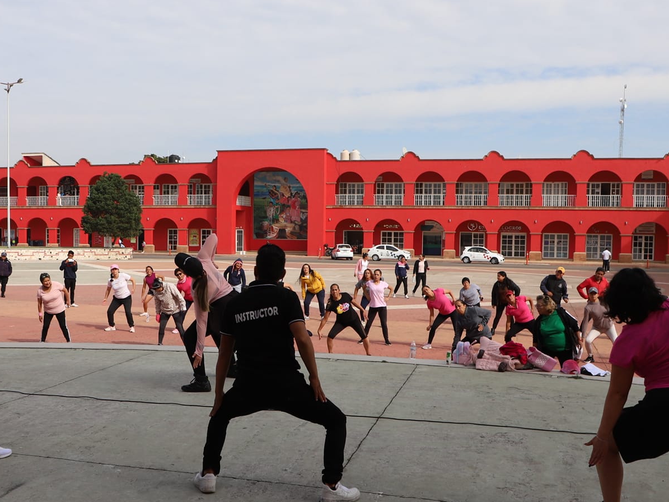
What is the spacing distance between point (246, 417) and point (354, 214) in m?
50.2

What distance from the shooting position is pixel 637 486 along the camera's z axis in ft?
14.9

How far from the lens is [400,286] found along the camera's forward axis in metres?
27.2

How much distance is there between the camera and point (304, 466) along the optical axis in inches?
185

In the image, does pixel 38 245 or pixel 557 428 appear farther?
pixel 38 245

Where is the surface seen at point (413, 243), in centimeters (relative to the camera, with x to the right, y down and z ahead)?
(618, -57, 5666)

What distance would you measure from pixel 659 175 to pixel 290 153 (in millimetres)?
26957

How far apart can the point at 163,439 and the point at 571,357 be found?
531 centimetres

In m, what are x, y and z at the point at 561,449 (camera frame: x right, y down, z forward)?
(1.63, 1.44, 5.25)

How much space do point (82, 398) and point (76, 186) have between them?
194 ft

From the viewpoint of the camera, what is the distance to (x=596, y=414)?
6.32 meters

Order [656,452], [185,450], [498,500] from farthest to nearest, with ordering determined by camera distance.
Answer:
[185,450]
[498,500]
[656,452]

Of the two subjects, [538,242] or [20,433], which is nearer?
[20,433]

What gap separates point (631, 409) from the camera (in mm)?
3602

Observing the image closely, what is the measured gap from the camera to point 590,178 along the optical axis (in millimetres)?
54201

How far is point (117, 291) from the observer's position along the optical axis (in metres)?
13.8

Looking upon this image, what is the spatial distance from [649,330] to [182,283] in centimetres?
980

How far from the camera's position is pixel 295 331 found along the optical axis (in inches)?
151

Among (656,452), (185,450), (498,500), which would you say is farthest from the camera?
(185,450)

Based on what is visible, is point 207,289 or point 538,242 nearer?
point 207,289

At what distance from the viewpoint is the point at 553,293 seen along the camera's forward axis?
47.7ft

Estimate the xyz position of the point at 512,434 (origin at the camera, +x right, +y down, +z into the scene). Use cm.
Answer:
(137, 143, 560)

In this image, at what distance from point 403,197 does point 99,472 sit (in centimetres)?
5220
